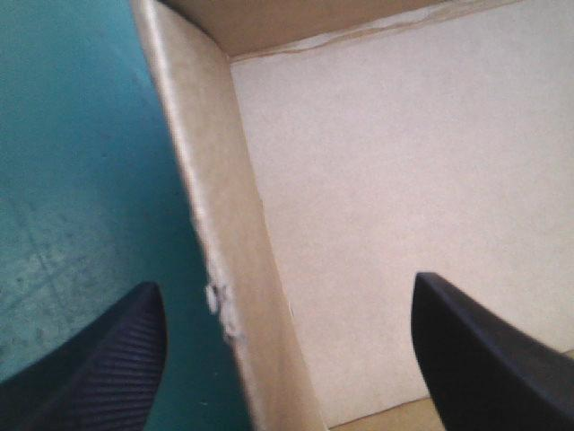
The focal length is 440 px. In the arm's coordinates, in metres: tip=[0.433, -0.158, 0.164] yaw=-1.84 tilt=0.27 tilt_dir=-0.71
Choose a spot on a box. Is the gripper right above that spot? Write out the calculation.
Box: at (365, 144)
Going straight down, the gripper lands at: (267, 248)
Gap right in the image ≈ 0.043 m
Gap up in the image ≈ 0.043 m
Image right, in the arm's axes = (cos(yaw), sin(yaw)) = (cos(-1.84), sin(-1.84)) = (-0.266, -0.964)
Image up, in the arm's axes = (-sin(yaw), cos(yaw)) = (0.964, -0.266)
Move = gap right * image right + gap up * image up = 0.043 * (-0.266, -0.964) + 0.043 * (0.964, -0.266) = (0.030, -0.053) m
Goal = tip + move = (0.433, -0.158) + (0.030, -0.053) = (0.463, -0.211) m
Length of the move = sqrt(0.030^2 + (-0.053)^2) = 0.061 m
Lined up (within 0.02 m)? 0.061 >= 0.02, so no
